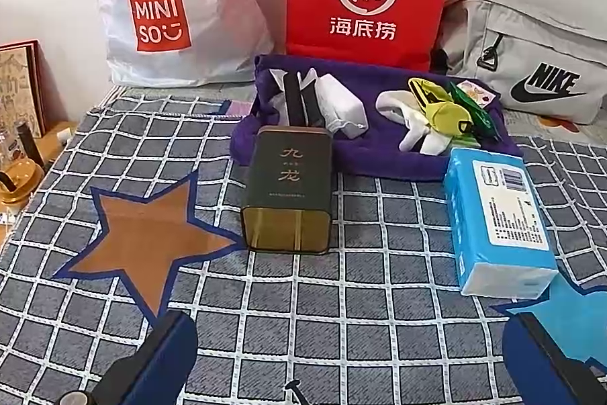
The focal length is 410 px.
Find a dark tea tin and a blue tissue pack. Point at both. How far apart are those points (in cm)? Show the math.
Dark tea tin: pixel (290, 191), depth: about 36.2 cm
Blue tissue pack: pixel (498, 221), depth: about 37.3 cm
Offset across the image: about 19.5 cm
Depth offset = 37.3 - 36.2 = 1.1 cm
Distance = sqrt(offset across the image^2 + depth offset^2) = sqrt(19.5^2 + 1.1^2) = 19.5 cm
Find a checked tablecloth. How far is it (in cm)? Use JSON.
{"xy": [357, 342], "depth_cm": 33.5}
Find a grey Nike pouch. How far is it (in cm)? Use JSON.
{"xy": [545, 70], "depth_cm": 58.4}
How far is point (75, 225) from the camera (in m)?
0.368
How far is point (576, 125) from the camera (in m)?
0.650
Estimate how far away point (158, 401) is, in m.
0.083
